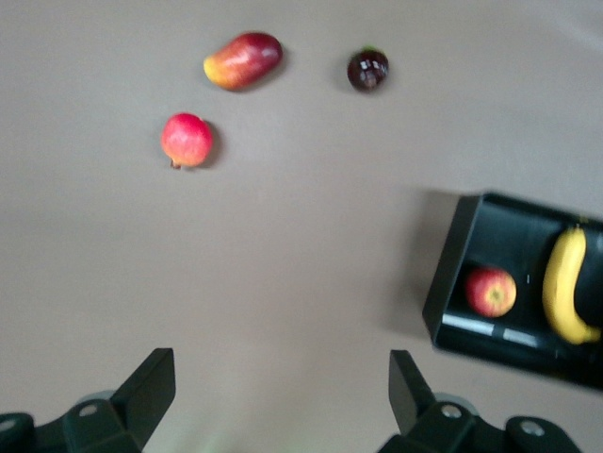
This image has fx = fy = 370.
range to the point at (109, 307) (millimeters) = 660
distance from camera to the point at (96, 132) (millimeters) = 612
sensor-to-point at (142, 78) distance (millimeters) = 594
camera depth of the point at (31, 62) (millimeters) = 600
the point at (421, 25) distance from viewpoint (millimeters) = 554
